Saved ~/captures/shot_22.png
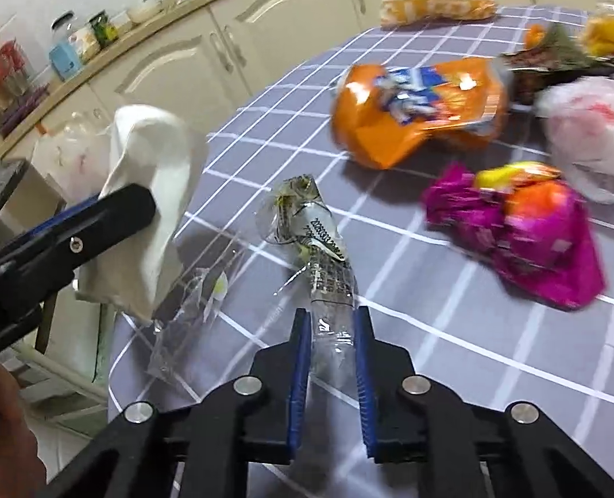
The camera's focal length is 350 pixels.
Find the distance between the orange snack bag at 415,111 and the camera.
approx. 0.171m
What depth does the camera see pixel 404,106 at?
approx. 0.170m
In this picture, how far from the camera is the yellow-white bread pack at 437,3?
approx. 0.273m
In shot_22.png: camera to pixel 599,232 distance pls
approx. 0.117m
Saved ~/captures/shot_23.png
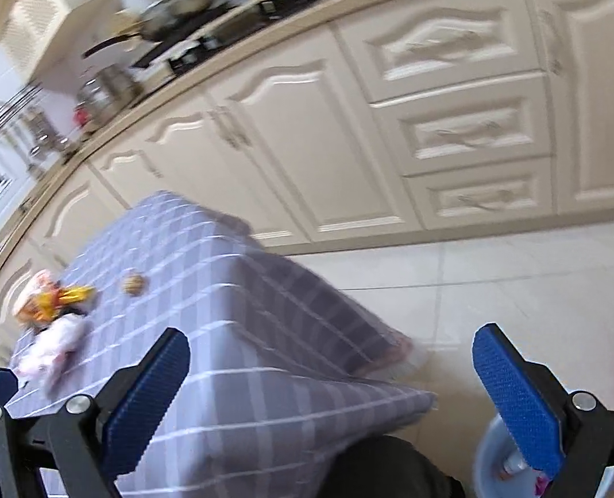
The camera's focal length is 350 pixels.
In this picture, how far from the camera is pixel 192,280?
approx. 0.306m
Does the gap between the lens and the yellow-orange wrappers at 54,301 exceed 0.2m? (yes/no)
yes
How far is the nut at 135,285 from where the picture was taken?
approx. 0.341m
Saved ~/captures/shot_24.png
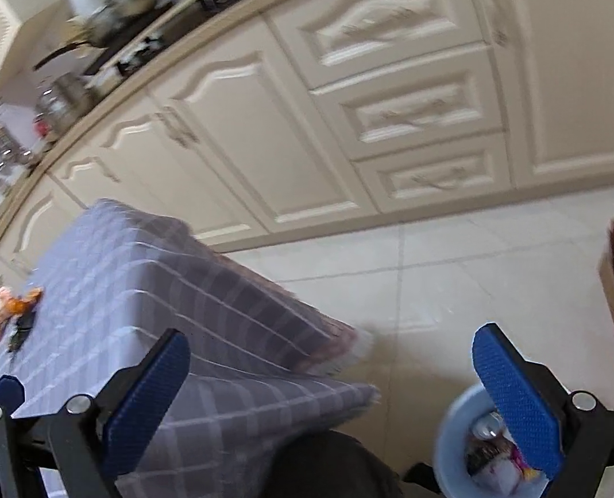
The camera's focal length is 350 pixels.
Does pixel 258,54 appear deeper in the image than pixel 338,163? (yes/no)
no
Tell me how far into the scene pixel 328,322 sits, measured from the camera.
approx. 0.472m
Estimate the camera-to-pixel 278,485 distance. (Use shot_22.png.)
approx. 0.109m
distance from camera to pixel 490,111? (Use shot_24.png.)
approx. 0.677m
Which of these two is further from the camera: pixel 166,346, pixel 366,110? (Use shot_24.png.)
pixel 366,110
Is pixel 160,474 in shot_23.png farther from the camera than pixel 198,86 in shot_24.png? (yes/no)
no
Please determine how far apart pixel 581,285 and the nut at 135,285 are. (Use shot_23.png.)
approx. 0.997m
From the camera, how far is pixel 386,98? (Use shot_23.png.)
approx. 0.733m
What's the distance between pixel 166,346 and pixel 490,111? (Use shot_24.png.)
approx. 0.808m
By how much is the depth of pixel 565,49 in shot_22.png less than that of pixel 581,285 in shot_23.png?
0.604m
